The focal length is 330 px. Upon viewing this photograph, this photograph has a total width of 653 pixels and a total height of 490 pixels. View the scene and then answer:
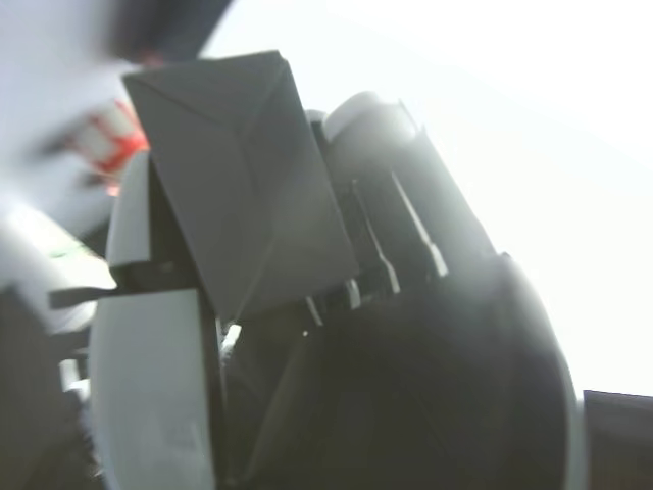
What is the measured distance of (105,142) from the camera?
9.54 inches

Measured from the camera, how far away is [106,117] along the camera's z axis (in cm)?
24.3

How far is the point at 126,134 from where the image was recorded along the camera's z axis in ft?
0.800
